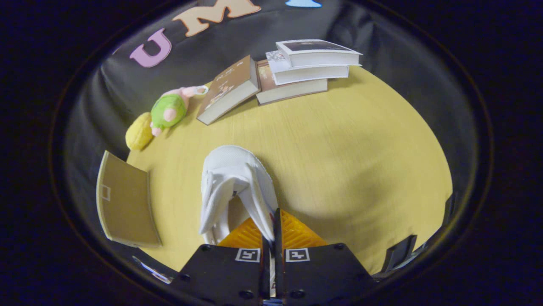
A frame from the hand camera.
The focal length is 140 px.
Prompt: If you stretched a string from the point at (x=326, y=114) straight to the point at (x=289, y=205), how long would it be? Tell me briefly.
Response: Around 0.204 meters, point to point.

Prompt: distance from camera to the point at (x=334, y=157)? Tell me briefly.
Response: The camera is 0.207 meters from the point at (x=334, y=157).

Prompt: checking depth order, the point at (x=289, y=205) or the point at (x=317, y=152) nearer the camera? Tell me briefly.
Response: Closer: the point at (x=289, y=205)

Prompt: how far is it the point at (x=169, y=212) to the point at (x=293, y=55)
Tell me briefly.
Response: Looks like 0.458 meters.

Prompt: In this image, which is closer: the point at (x=267, y=65) or the point at (x=326, y=114)? Tell me briefly.
Response: The point at (x=326, y=114) is in front.

Prompt: So how far away from us is the point at (x=169, y=212) in this picture? Tell me briefly.
Response: The camera is 0.223 meters from the point at (x=169, y=212).

Prompt: What is the true 3D distance from the point at (x=334, y=157) to the point at (x=317, y=152)? Tell me briefly.
Response: Just about 0.028 meters.

